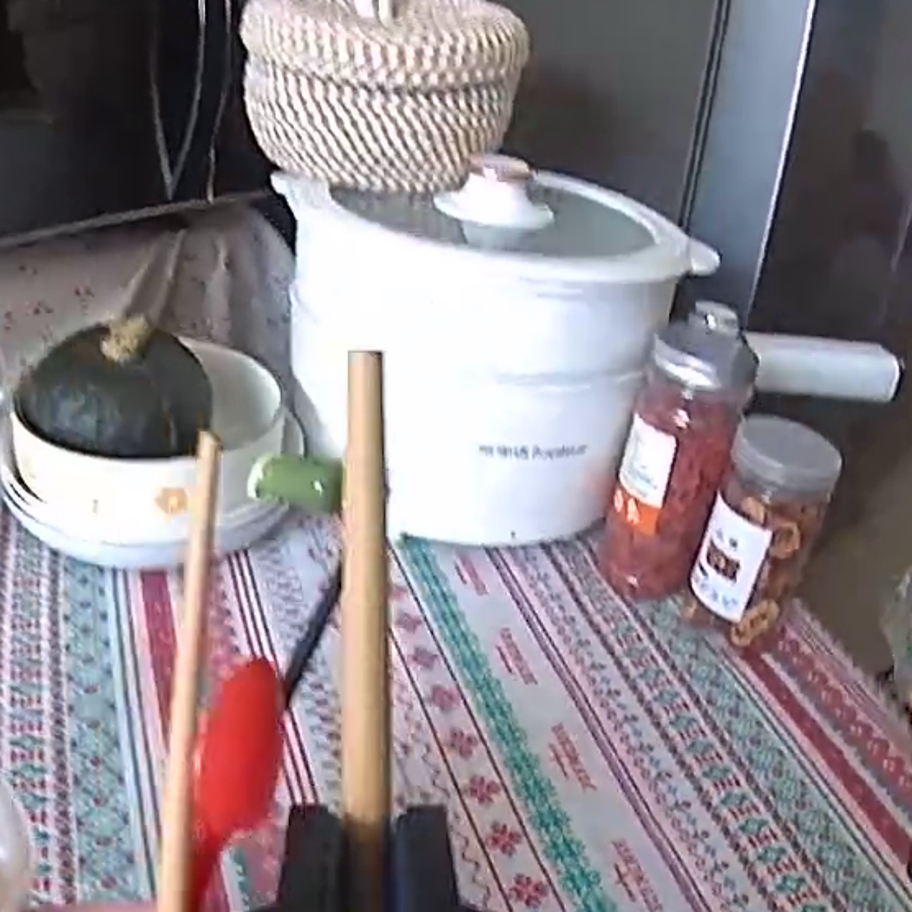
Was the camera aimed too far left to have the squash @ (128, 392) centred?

no

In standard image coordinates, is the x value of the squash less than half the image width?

yes

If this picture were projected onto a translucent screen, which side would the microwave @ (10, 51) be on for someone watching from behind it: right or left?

right

